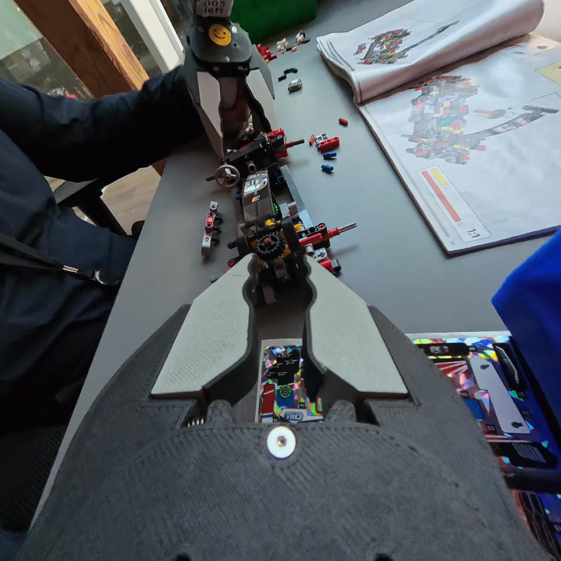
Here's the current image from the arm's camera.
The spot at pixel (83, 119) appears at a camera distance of 39.7 centimeters.
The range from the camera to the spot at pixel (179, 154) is 41.4 centimeters.
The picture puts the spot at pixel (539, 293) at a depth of 9.9 centimeters.
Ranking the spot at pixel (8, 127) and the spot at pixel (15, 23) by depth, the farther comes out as the spot at pixel (15, 23).
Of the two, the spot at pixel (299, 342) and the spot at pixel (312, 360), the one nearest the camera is the spot at pixel (312, 360).
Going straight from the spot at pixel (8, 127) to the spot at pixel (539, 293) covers 60.0 centimeters.
